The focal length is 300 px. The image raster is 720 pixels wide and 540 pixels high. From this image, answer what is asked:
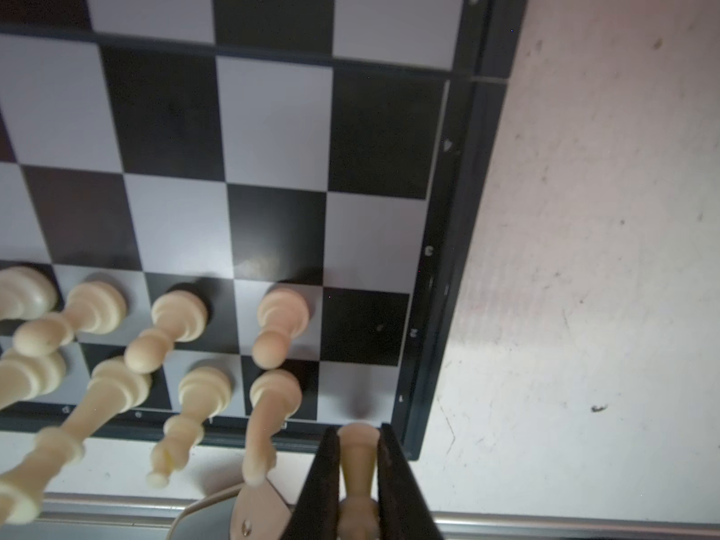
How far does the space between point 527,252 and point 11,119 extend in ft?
0.515

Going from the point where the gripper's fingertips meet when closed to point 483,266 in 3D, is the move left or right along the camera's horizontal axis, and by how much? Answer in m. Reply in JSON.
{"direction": "right", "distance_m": 0.048}

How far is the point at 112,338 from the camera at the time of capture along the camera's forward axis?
0.101 metres

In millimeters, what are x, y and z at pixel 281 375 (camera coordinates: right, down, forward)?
(-27, 34, 103)

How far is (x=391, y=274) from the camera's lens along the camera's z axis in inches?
3.64

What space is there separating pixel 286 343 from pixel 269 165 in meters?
0.044

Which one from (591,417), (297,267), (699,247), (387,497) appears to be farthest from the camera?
(591,417)

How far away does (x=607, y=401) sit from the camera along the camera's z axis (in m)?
0.139

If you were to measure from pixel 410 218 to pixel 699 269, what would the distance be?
11.7cm

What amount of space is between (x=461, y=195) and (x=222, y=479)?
0.176m

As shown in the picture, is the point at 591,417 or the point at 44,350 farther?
the point at 591,417

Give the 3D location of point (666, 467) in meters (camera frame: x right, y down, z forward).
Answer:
(0.157, 0.094, 0.156)

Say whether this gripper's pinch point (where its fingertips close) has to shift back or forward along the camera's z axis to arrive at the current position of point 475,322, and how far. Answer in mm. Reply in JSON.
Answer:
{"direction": "forward", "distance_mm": 29}

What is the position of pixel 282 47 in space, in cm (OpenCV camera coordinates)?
(-1.8, -4.9, 7.0)

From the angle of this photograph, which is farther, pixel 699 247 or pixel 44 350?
pixel 699 247

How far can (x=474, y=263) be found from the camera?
4.47 inches

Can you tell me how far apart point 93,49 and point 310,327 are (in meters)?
0.086

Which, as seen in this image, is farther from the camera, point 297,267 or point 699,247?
point 699,247

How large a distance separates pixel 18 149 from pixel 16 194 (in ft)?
0.040

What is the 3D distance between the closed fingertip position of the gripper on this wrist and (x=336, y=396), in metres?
0.019

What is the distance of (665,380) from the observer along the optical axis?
0.442 ft

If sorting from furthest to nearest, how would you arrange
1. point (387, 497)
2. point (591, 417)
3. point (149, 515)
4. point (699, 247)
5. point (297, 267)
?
point (149, 515) > point (591, 417) > point (699, 247) > point (297, 267) > point (387, 497)

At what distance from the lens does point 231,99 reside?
7.4 cm

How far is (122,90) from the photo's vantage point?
0.241ft

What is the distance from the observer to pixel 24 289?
0.289ft

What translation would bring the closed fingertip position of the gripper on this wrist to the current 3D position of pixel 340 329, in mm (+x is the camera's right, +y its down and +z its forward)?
(-4, -32, 5)

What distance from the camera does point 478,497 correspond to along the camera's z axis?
0.165m
